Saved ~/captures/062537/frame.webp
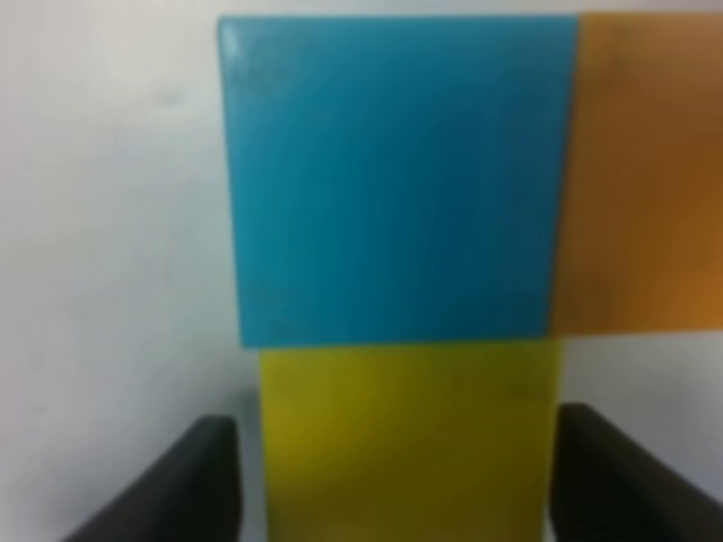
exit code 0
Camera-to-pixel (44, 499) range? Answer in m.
0.147 meters, roughly.
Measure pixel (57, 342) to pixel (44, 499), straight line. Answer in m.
Roughly 0.036 meters in a straight line.
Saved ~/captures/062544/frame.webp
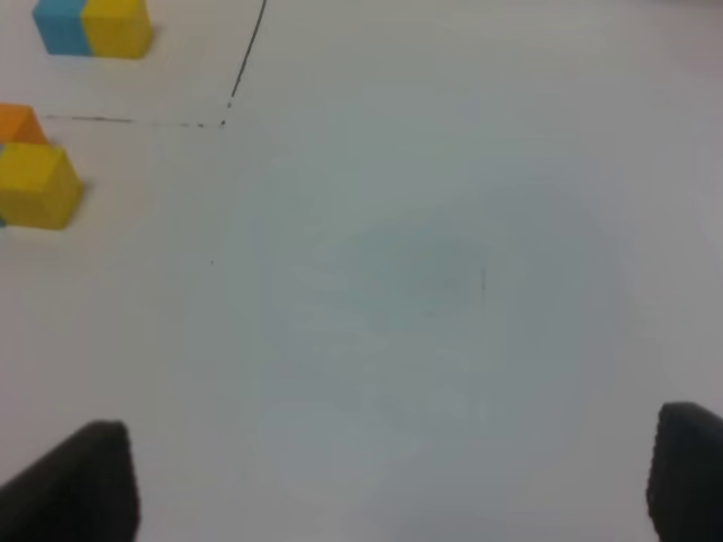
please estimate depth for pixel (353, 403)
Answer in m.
Estimated at 0.401 meters.
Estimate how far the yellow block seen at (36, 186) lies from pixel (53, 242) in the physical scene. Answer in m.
Around 0.041 meters, point to point.
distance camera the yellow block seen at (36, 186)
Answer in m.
The camera is 0.456 meters from the yellow block seen at (36, 186).
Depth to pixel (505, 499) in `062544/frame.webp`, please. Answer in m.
Around 0.367 meters.
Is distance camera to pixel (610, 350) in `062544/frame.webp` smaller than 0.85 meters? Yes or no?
yes
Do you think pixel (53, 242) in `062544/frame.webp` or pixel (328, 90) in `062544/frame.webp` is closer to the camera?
That would be pixel (53, 242) in `062544/frame.webp`.
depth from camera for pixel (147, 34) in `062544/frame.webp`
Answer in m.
I'd estimate 0.619 meters.
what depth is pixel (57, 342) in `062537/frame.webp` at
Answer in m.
Roughly 0.138 meters.
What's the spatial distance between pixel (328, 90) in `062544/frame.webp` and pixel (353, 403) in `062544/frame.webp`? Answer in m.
Roughly 0.294 meters.
